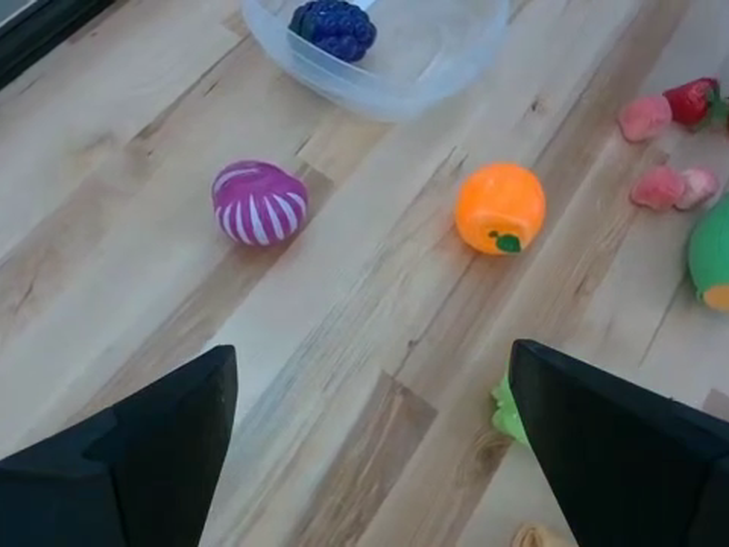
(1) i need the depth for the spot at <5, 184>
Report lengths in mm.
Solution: Estimated at 293 mm.
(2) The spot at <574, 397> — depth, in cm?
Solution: I'd estimate 8.5 cm.
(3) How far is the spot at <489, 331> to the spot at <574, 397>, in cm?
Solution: I get 22.9 cm.
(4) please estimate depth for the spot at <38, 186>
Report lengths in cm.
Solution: The spot at <38, 186> sits about 29.7 cm away.
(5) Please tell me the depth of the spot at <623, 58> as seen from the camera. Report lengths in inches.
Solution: That's 16.1 in.
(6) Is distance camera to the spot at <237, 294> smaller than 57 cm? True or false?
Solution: True
